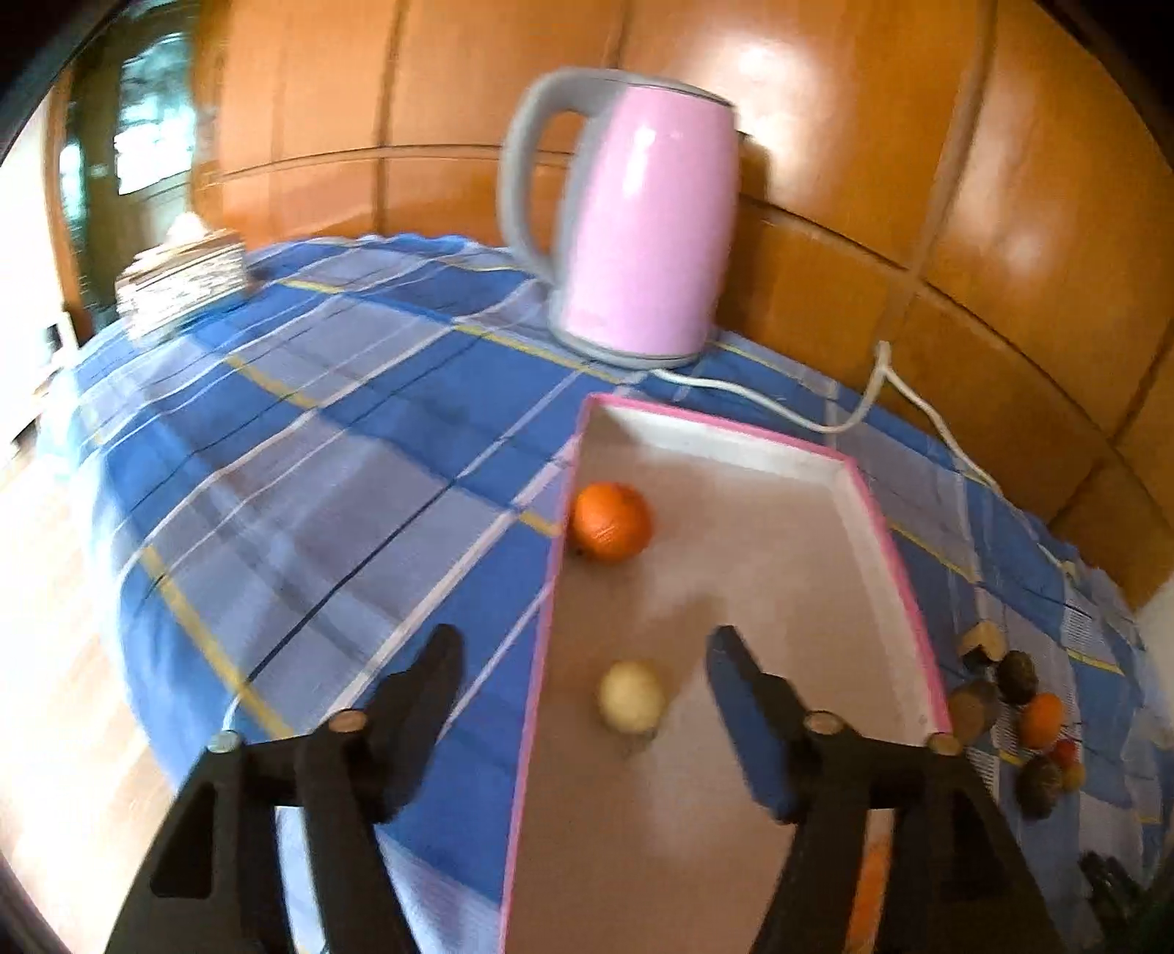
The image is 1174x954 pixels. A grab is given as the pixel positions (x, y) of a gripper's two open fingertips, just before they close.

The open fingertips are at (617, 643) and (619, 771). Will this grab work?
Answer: Yes

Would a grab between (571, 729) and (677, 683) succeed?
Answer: Yes

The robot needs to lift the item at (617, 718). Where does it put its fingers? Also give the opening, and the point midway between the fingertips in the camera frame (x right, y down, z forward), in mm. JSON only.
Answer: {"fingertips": [[577, 670], [679, 738]], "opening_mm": 48, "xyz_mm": [17, 74, 162]}

